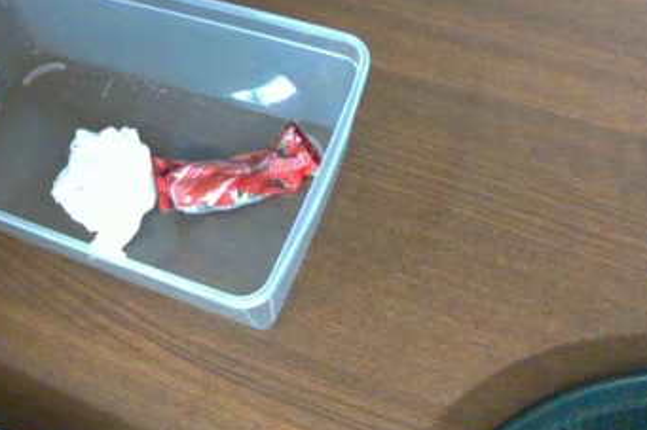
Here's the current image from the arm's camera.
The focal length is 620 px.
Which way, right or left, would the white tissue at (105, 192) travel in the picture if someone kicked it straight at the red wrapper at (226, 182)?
right
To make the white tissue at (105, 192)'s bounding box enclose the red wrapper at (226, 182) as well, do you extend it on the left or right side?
right
